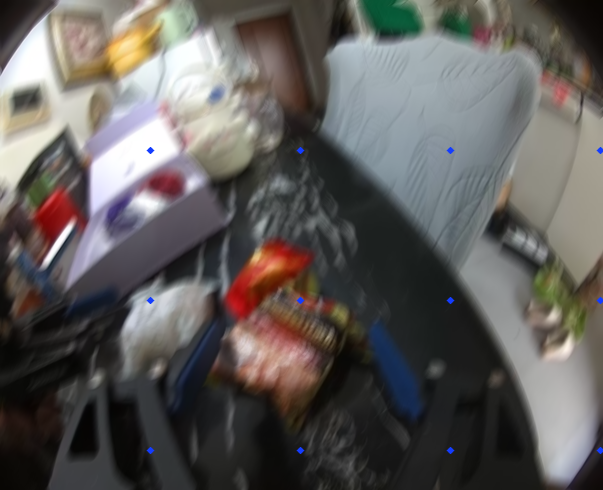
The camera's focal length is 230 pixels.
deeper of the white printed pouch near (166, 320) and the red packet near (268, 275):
The red packet.
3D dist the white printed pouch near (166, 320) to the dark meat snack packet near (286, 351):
8 centimeters.
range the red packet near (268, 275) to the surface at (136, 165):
41 centimeters.
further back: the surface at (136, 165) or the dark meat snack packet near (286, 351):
The surface at (136, 165).
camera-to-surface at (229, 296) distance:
17 centimeters.
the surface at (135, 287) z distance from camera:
23 centimeters.
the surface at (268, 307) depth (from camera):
12 centimeters.
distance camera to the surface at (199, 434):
11 centimeters.
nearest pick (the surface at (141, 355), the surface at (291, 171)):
The surface at (141, 355).
